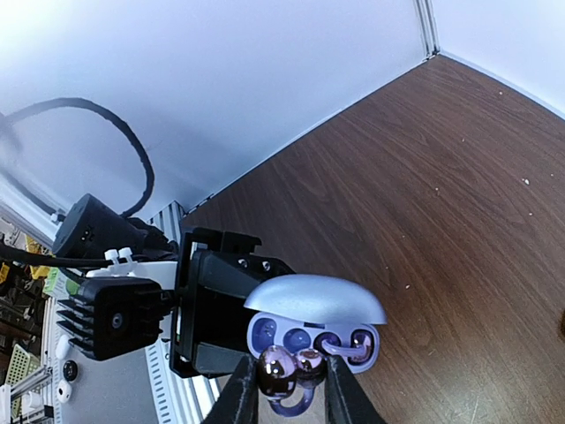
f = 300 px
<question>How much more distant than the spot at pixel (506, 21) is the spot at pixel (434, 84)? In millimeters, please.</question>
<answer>153 mm</answer>
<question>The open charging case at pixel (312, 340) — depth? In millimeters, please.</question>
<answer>126 mm</answer>
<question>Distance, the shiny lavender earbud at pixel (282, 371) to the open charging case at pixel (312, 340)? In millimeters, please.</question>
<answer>44 mm</answer>
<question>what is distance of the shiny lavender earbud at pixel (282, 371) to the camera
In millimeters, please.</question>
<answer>85 mm</answer>
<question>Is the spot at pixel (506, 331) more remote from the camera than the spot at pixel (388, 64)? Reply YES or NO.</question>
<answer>NO</answer>
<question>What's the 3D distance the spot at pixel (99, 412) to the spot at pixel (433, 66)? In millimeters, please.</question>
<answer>986 mm</answer>
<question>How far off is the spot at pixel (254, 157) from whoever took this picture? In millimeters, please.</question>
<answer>650 mm</answer>
